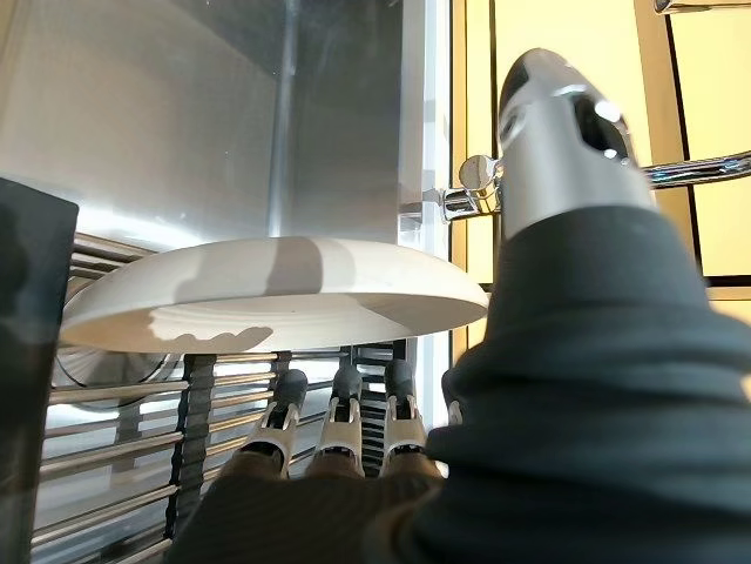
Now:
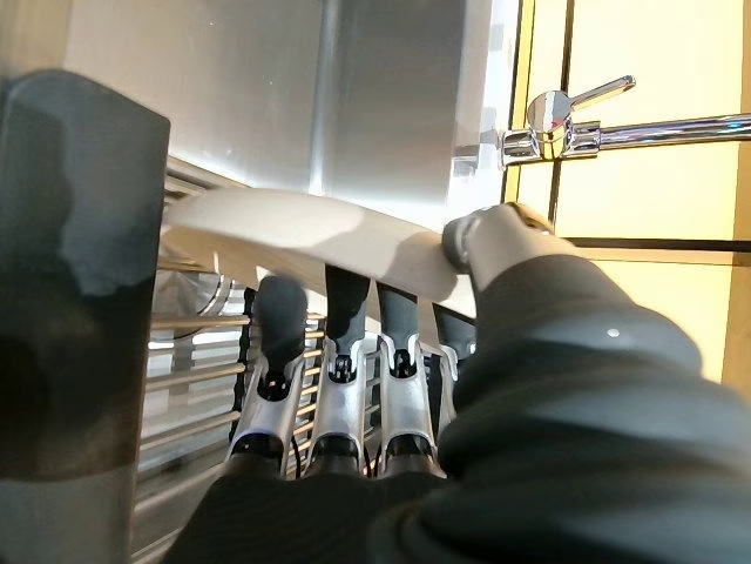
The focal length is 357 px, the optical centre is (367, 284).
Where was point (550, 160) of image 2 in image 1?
[488, 213]
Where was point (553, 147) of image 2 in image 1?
[487, 202]
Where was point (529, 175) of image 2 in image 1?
[474, 227]
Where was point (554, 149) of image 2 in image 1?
[489, 204]
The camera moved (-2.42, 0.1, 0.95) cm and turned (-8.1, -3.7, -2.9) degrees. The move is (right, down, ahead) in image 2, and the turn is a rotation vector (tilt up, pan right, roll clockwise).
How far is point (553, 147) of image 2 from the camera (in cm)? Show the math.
Match in image 1: (487, 202)
Lens distortion: small
Corrected for the turn = (487, 202) rotated by (8.1, 3.7, 2.9) degrees = (525, 151)
Shift in x = 525 - 553 = -28 px
Pixels from centre = 525 - 367 = 158 px
Depth = (focal length · move right - pixels from centre · move ahead) / shift = (357 · (-2.42) - 158 · 0.95) / (-28) = (-863.94 - 150.1) / (-28) = -1014.04 / (-28) = 36.2 cm
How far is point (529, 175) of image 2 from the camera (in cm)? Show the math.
Match in image 1: (474, 227)
Lens distortion: small
Corrected for the turn = (474, 227) rotated by (8.1, 3.7, 2.9) degrees = (508, 178)
Shift in x = 508 - 529 = -21 px
Pixels from centre = 508 - 367 = 141 px
Depth = (focal length · move right - pixels from centre · move ahead) / shift = (357 · (-2.42) - 141 · 0.95) / (-21) = (-863.94 - 133.95) / (-21) = -997.89 / (-21) = 47.5 cm
